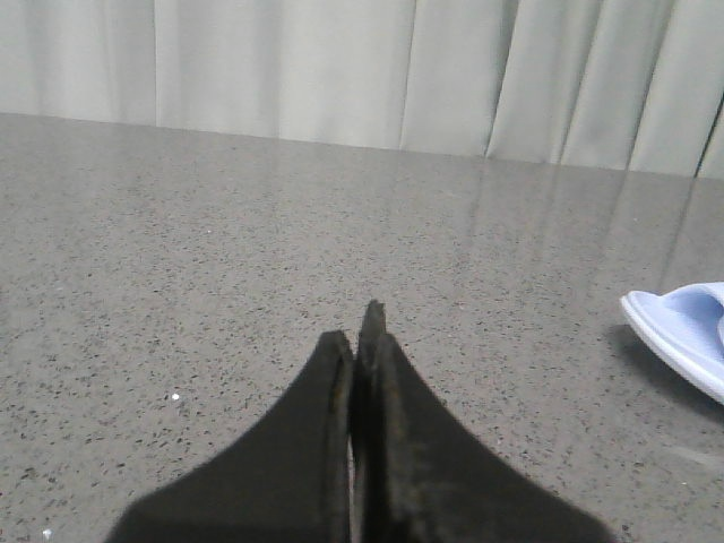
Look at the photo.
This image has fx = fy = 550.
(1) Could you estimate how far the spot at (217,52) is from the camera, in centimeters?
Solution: 69.3
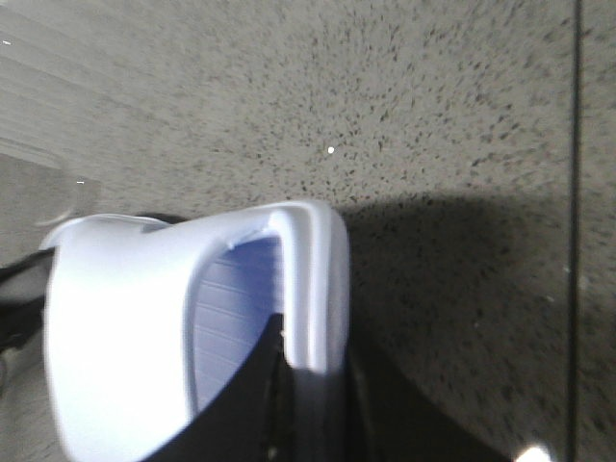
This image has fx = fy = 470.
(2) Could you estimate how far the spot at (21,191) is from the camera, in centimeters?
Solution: 53.0
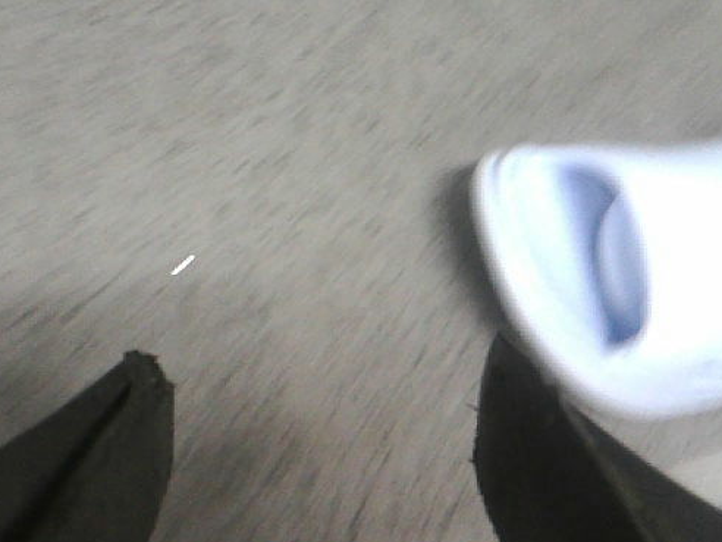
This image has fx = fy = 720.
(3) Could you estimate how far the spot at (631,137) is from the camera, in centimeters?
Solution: 33.2
